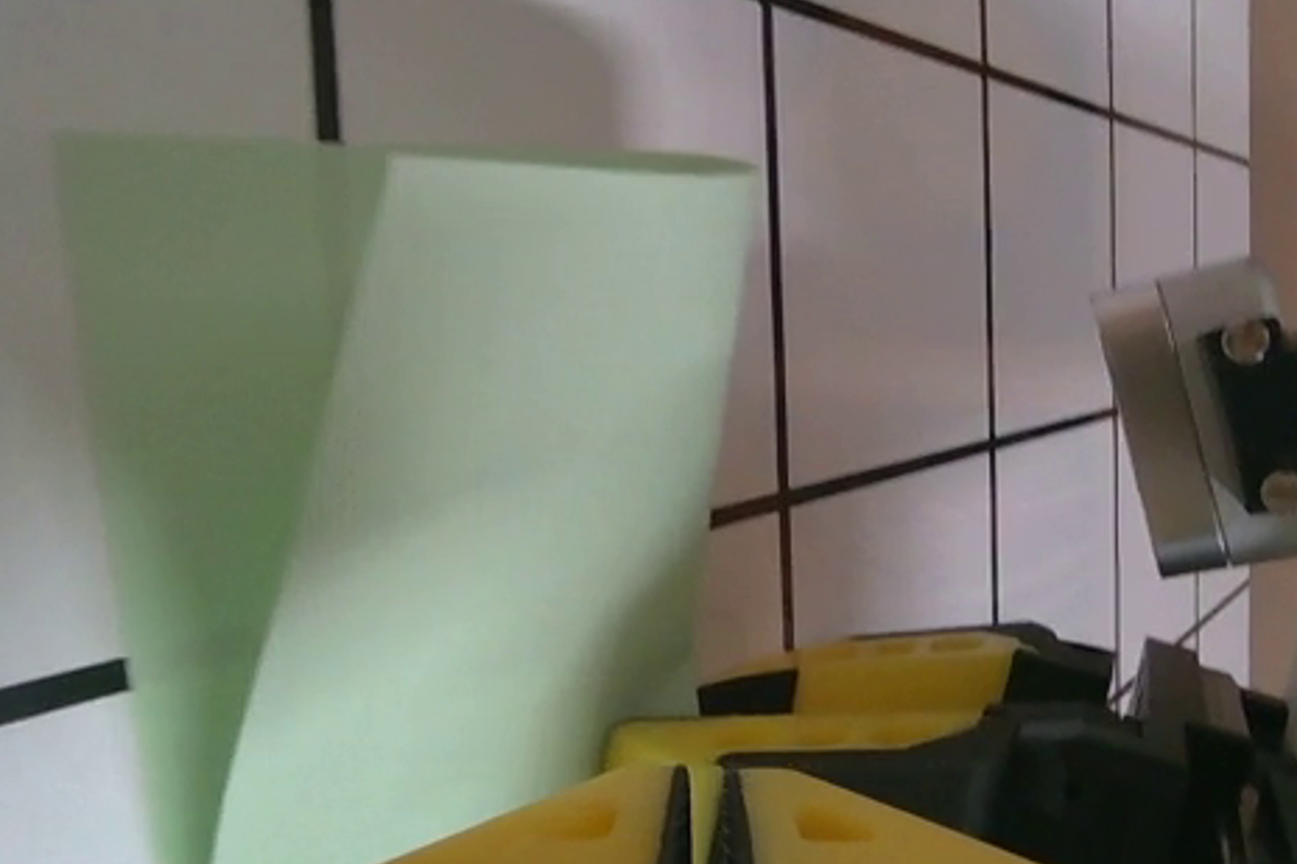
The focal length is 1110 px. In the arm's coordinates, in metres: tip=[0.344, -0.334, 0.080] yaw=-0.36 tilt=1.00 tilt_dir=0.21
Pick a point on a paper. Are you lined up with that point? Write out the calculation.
Paper: at (409, 387)
Spot straight below the gripper: (258, 693)
Offset right in the picture: about 0.021 m
Offset up in the picture: about 0.038 m
Picture right, in the arm's axes = (cos(yaw), sin(yaw)) = (cos(-0.36), sin(-0.36)) = (0.936, -0.352)
Picture up, in the arm's axes = (-sin(yaw), cos(yaw)) = (0.352, 0.936)
Move = offset right * picture right + offset up * picture up = 0.021 * (0.936, -0.352) + 0.038 * (0.352, 0.936) = (0.033, 0.028) m
Target = tip + move = (0.344, -0.334) + (0.033, 0.028) = (0.377, -0.306) m
Distance to move = sqrt(0.033^2 + 0.028^2) = 0.043 m
Lined up (within 0.02 m)? 0.043 >= 0.02, so no
